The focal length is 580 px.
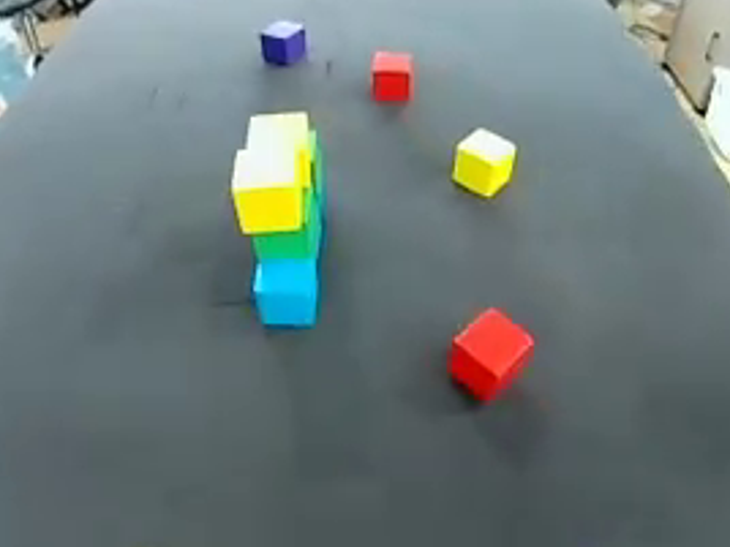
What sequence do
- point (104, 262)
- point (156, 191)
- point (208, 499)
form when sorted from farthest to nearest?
1. point (156, 191)
2. point (104, 262)
3. point (208, 499)

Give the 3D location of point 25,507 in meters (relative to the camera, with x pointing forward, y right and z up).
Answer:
(0.249, -0.183, -0.118)

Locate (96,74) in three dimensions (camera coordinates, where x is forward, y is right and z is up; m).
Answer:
(0.536, -0.279, 0.219)

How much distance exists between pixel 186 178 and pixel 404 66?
19.6 centimetres

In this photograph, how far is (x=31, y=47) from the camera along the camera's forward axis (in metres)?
2.11

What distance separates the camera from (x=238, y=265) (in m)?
0.35

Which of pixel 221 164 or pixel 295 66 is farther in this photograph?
pixel 295 66

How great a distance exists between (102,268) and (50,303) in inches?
1.67

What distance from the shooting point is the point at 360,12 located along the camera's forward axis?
0.60 meters

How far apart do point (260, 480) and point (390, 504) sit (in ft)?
0.21

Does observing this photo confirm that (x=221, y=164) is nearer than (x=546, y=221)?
No

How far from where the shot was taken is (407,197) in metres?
0.39

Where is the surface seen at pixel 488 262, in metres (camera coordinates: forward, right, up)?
(0.352, 0.077, 0.008)

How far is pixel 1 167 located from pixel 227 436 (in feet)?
1.18

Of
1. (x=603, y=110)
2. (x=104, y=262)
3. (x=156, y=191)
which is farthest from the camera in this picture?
(x=603, y=110)

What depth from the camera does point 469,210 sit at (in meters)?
0.38

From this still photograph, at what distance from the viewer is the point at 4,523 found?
24.2 centimetres

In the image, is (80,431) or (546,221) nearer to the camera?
(80,431)

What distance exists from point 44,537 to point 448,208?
318 millimetres

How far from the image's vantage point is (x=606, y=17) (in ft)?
2.03

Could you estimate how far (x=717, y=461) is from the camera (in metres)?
0.26

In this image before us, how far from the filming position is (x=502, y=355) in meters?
0.28

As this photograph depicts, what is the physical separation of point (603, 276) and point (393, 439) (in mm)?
176
